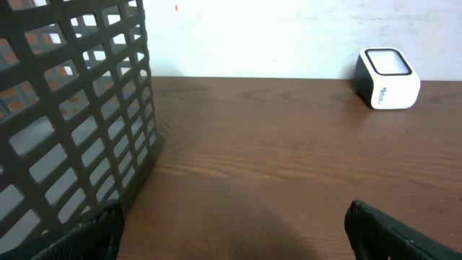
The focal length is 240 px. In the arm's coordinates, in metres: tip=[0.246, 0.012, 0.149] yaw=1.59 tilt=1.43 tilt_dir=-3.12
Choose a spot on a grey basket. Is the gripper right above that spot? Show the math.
Grey basket: pixel (77, 120)
Going straight down, the gripper lands: below the picture
Gap right in the picture ~ -0.108 m
Gap up in the picture ~ 0.078 m
Picture right, in the arm's axes = (cos(yaw), sin(yaw)) = (cos(1.59), sin(1.59)) = (-0.019, 1.000)
Picture up, in the arm's axes = (-sin(yaw), cos(yaw)) = (-1.000, -0.019)
Move = gap right * picture right + gap up * picture up = -0.108 * (-0.019, 1.000) + 0.078 * (-1.000, -0.019) = (-0.076, -0.109) m
New position = tip + move = (0.246, 0.012) + (-0.076, -0.109) = (0.170, -0.097) m
Length of the move = sqrt((-0.076)**2 + (-0.109)**2) = 0.133 m
Lined up (within 0.02 m)? 0.133 >= 0.02, so no
